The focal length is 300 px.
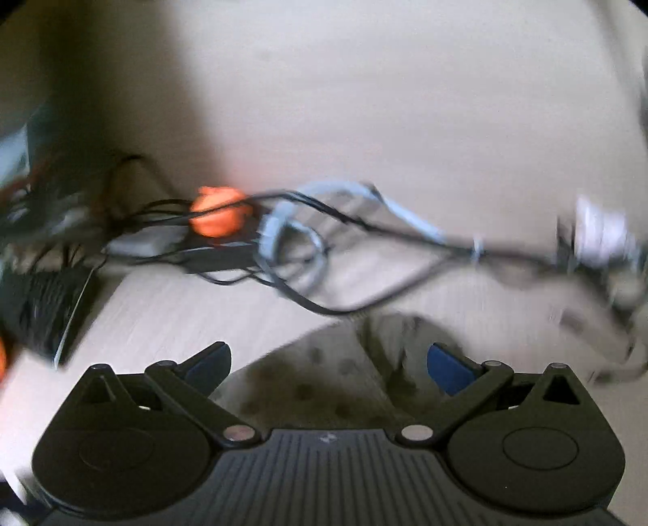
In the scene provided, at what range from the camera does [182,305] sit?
273 millimetres

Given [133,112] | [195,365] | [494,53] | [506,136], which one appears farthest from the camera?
[133,112]

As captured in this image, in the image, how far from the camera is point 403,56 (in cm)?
17.0

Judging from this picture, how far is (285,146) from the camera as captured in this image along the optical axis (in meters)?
0.252

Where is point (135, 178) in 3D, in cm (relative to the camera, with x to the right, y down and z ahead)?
(-26.1, -12.5, 33.4)

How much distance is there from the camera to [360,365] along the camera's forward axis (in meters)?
0.128

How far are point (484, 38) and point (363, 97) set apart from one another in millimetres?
104

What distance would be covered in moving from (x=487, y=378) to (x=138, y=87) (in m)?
0.383

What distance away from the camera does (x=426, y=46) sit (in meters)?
0.159

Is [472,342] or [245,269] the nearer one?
[472,342]

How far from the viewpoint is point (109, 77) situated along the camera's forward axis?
0.232 m

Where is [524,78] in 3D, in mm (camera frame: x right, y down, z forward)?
(135, -135, 147)

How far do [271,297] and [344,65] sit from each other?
0.656 feet

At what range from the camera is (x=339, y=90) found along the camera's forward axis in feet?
0.668

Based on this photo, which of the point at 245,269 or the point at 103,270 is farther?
the point at 103,270

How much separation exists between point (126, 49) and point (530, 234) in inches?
17.55

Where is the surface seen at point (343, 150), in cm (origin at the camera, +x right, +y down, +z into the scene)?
(1.1, -10.0, 23.9)

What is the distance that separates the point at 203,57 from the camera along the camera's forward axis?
20.6cm

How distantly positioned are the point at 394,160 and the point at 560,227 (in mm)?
150

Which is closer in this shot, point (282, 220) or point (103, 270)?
point (282, 220)

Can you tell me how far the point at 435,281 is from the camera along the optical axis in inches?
9.61

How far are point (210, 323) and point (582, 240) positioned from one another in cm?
32.2

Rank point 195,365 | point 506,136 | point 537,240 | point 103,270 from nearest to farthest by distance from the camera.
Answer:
point 195,365
point 506,136
point 537,240
point 103,270
